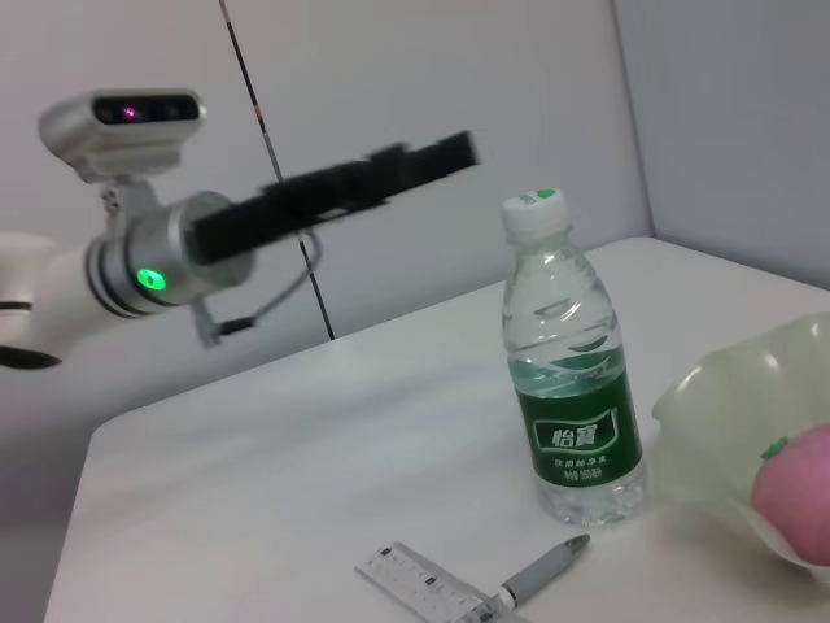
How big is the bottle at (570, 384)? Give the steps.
Physical size ≈ 18.1 cm
Edges: (535, 192), (597, 525)
Size in the image = √((597 − 535)² + (525 − 192)²) = 339 px
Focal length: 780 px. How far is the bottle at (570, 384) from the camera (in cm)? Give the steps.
Depth = focal length × physical size / size in the image = 780 × 18.1 / 339 = 41.6 cm
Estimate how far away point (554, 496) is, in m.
0.428
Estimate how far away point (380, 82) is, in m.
0.767
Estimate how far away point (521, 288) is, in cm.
39.3
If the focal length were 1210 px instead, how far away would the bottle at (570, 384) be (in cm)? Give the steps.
Depth = focal length × physical size / size in the image = 1210 × 18.1 / 339 = 64.6 cm
